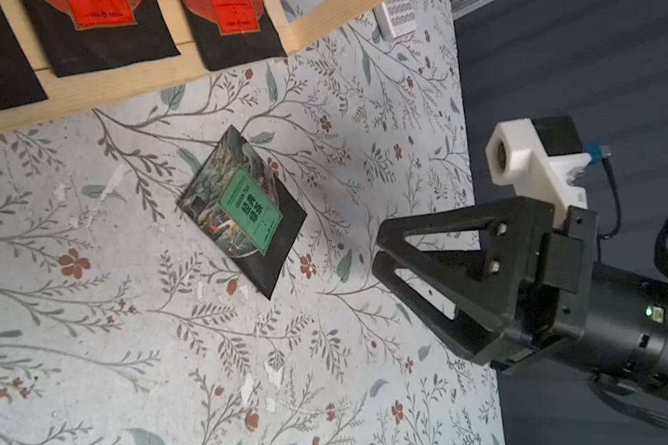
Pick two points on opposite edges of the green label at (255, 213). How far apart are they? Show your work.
Physical span ≈ 4.5 cm
Edge pixels: (230, 183), (272, 234)
Span in pixels = √((272 − 230)² + (234 − 183)²) = 66 px
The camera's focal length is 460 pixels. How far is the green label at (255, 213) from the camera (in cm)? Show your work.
Depth = focal length × physical span ÷ span in pixels = 460 × 4.5 ÷ 66 = 31.4 cm
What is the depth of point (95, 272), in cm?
23.6
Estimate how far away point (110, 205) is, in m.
0.25
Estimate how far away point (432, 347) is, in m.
0.49
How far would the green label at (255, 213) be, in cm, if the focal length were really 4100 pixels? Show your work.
Depth = focal length × physical span ÷ span in pixels = 4100 × 4.5 ÷ 66 = 279.5 cm
